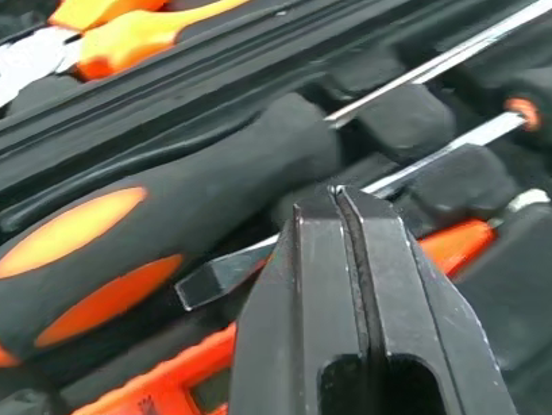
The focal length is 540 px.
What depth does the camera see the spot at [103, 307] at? The spot at [103, 307] appears at a camera distance of 0.108 meters.
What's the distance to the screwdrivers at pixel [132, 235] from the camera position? The screwdrivers at pixel [132, 235] sits 0.106 meters from the camera.
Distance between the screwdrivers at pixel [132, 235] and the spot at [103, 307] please The Euclidean distance from the screwdrivers at pixel [132, 235] to the spot at [103, 307] measures 0.016 meters.
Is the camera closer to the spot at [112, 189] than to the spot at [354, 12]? yes
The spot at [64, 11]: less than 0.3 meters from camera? yes
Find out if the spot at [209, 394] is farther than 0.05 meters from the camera yes
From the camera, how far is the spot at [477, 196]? The spot at [477, 196] appears at a camera distance of 0.111 meters.
